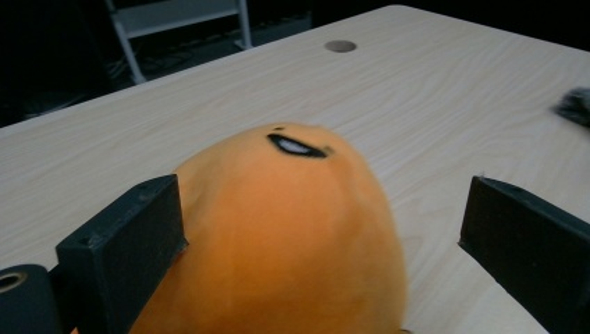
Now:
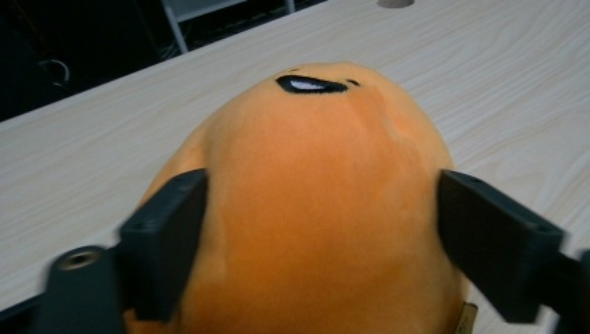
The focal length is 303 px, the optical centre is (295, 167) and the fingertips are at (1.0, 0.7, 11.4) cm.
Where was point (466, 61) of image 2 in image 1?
[398, 106]
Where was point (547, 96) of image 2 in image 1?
[459, 140]
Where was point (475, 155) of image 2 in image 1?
[403, 191]
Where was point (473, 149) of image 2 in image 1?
[401, 186]
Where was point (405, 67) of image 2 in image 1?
[347, 109]
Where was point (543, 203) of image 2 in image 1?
[452, 233]
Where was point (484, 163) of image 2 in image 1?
[410, 199]
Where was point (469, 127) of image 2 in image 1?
[399, 166]
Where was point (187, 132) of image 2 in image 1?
[149, 167]
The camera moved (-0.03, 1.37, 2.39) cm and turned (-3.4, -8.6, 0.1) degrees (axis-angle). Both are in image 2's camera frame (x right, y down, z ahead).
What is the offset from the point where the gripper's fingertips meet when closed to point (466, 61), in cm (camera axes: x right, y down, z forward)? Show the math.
Match in image 1: (398, 106)
Lens distortion: small
With the camera's turn undone = (398, 106) rotated by (3.4, 8.6, -0.1) degrees = (454, 82)
Shift in y = 82 - 61 = 21 px
Pixels from centre = 82 - 167 = -85 px
Depth = (focal length × move down - pixels from centre × move ahead) / shift = (303 × 1.37 - (-85) × 2.39) / 21 = (415.11 - (-203.15)) / 21 = 618.26 / 21 = 29.4 cm
Right of the camera ≈ 16.8 cm
Down from the camera ≈ -10.3 cm
Offset = (right, down, depth) - fingertips = (16.8, -10.3, 29.4) - (1.0, 0.7, 11.4) = (15.8, -11.0, 18.0) cm
Between the fingers? no
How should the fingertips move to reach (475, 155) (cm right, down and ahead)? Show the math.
Match in image 1: (403, 191)
Lens distortion: small
With the camera's turn undone = (403, 191) rotated by (3.4, 8.6, -0.1) degrees = (457, 174)
Shift in y = 174 - 155 = 19 px
Pixels from centre = 174 - 167 = 7 px
Depth = (focal length × move down - pixels from centre × move ahead) / shift = (303 × 1.37 - 7 × 2.39) / 19 = (415.11 - 16.73) / 19 = 398.38 / 19 = 21.0 cm
Right of the camera = (x - centre x) × depth / focal length = (475 - 295) × 21.0 / 303 = 12.5 cm
Down from the camera = (y - centre y) × depth / focal length = (155 - 167) × 21.0 / 303 = -0.8 cm
Offset = (right, down, depth) - fingertips = (12.5, -0.8, 21.0) - (1.0, 0.7, 11.4) = (11.5, -1.5, 9.6) cm
Between the fingers? no
